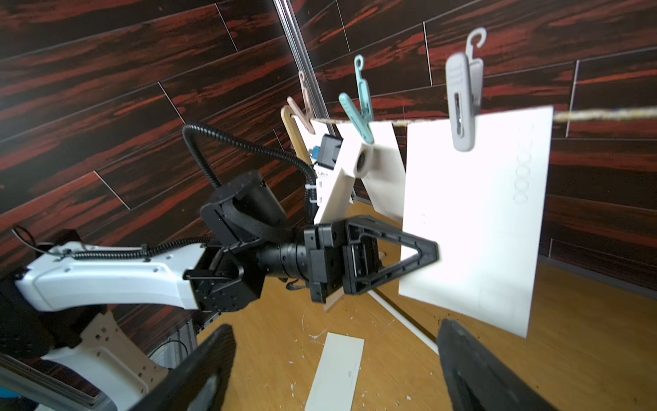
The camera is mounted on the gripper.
In the gripper frame, the vertical correction needed to align with the small pale clothespin near (304,117) is 0.039 metres up.
The lateral offset of the small pale clothespin near (304,117) from the gripper fingertips is 0.047 metres to the left.
The approach-axis offset between the TCP and the small pale clothespin near (304,117) is 0.322 metres.
